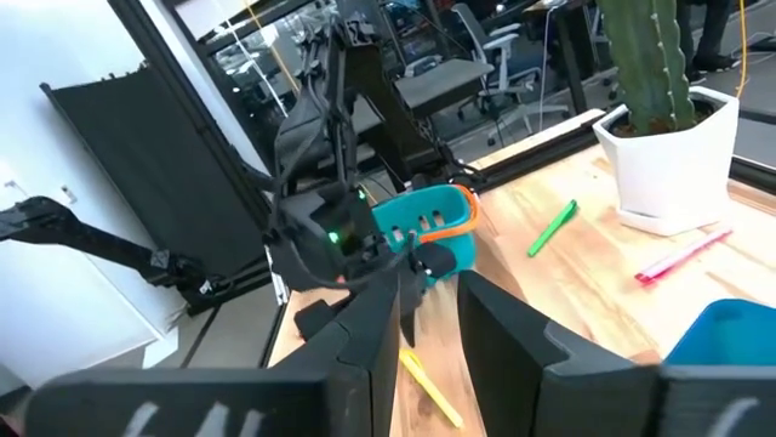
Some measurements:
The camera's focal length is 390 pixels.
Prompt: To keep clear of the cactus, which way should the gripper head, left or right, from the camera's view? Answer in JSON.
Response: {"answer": "left"}

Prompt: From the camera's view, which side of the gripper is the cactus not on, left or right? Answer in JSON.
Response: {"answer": "left"}

